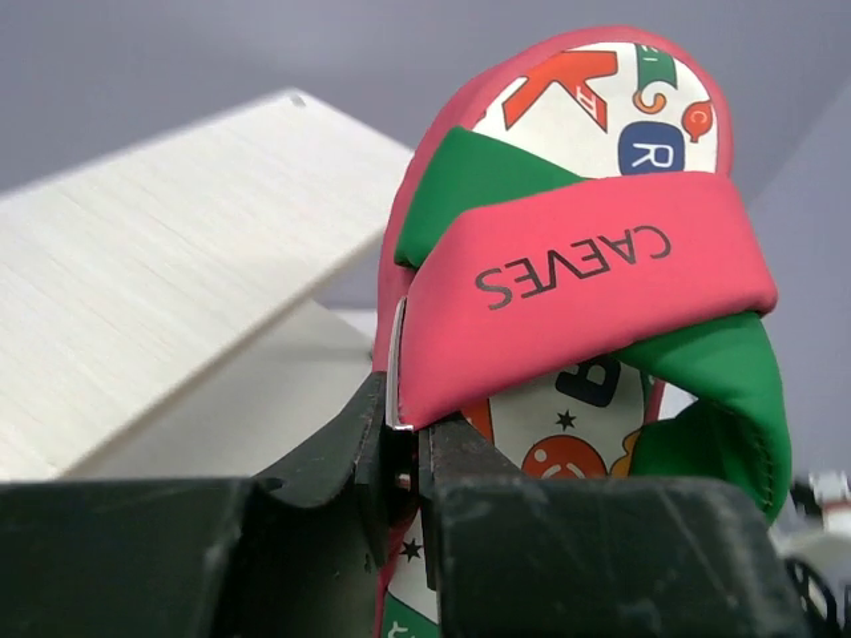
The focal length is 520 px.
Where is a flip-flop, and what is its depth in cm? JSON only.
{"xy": [572, 258], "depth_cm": 11.4}
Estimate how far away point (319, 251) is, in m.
0.375
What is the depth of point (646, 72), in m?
0.154
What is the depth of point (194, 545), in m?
0.031
